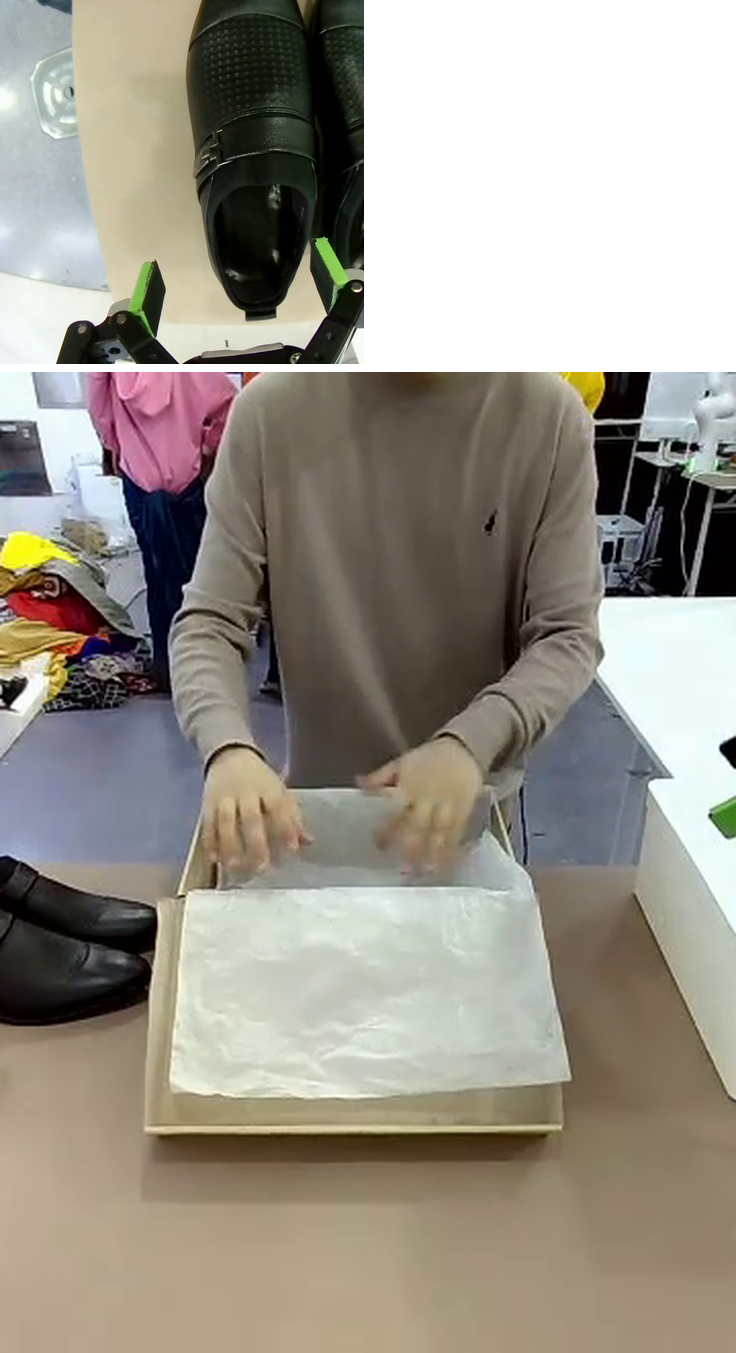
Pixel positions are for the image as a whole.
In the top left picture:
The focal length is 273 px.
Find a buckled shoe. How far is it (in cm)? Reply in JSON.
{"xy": [251, 144], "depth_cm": 14.5}
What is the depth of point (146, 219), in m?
0.261
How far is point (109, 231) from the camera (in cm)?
27.1
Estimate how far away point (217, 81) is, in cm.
16.5
